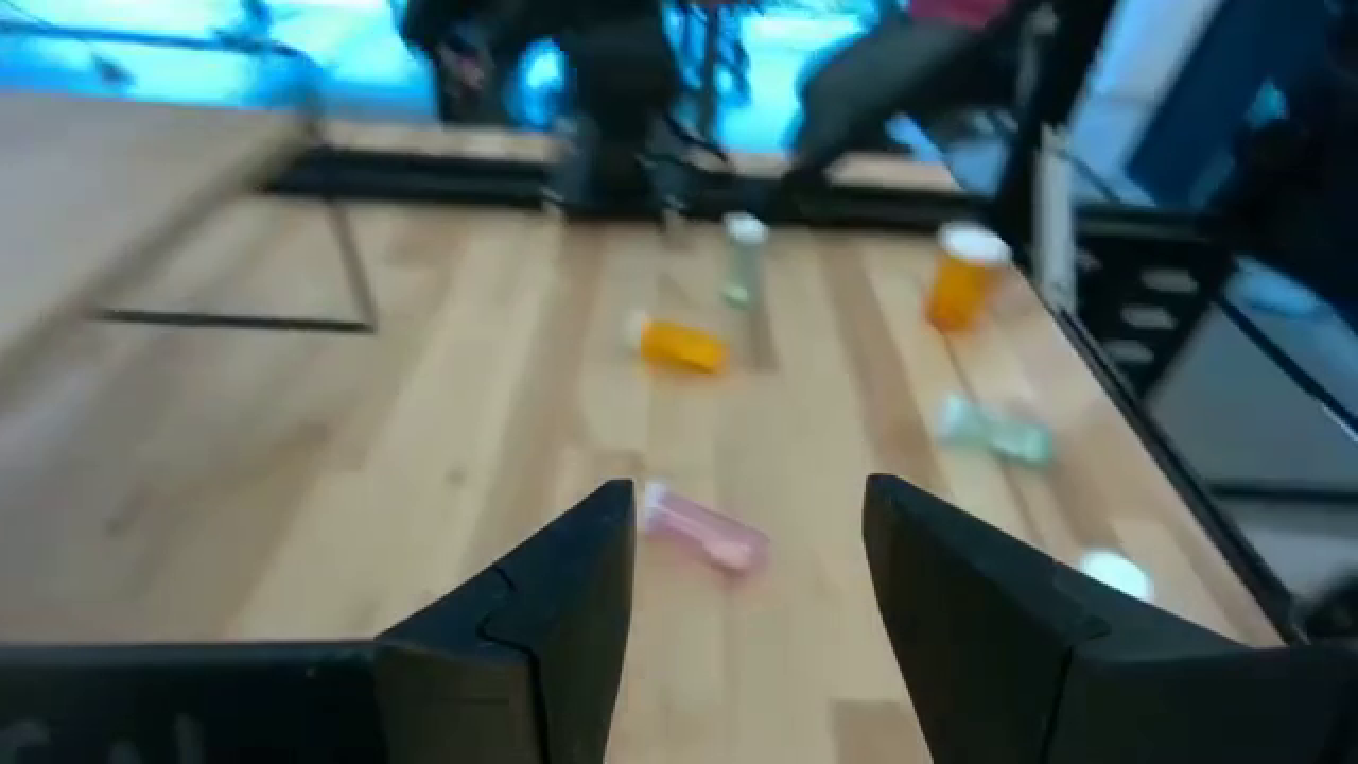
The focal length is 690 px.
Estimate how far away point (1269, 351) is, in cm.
217.8
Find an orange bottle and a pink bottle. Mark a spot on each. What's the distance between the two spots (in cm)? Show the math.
Orange bottle: at (972, 262), depth ~ 49.3 cm
Pink bottle: at (718, 537), depth ~ 35.8 cm
Gap across the image ~ 25.4 cm
Depth gap = 49.3 - 35.8 = 13.5 cm
Distance = sqrt(gap across the image**2 + depth gap**2) = sqrt(25.4**2 + 13.5**2) = 28.8 cm
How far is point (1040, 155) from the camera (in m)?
0.59
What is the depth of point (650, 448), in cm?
40.5
